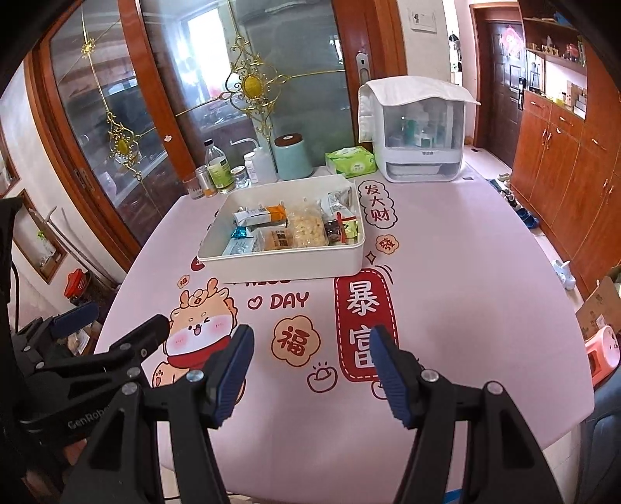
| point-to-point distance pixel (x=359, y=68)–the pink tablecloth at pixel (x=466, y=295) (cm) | 67.8 |
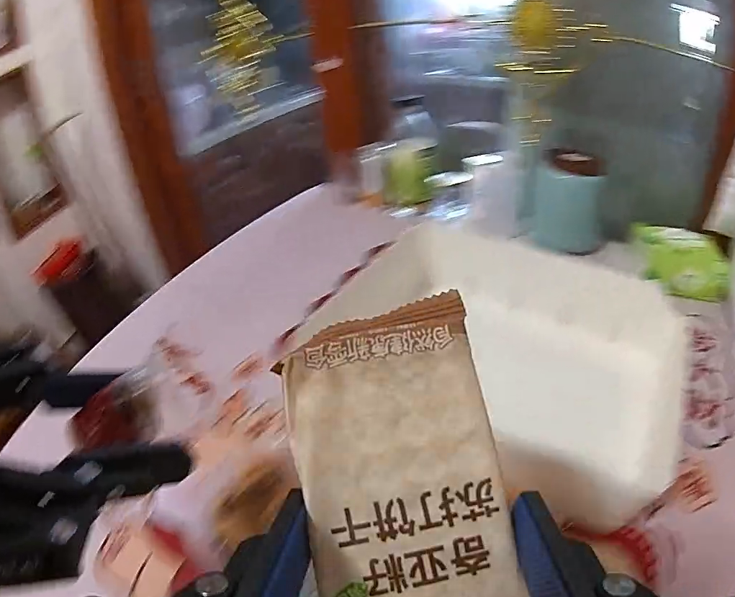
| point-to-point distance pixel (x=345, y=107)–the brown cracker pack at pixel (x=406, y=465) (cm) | 77.2 |
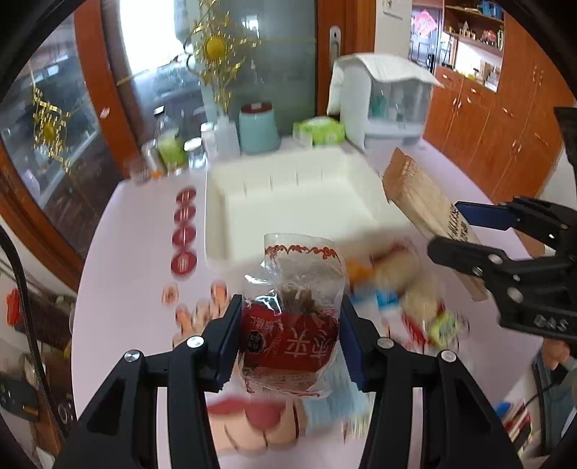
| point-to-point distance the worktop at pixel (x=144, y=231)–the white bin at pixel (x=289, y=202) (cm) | 33.8 |
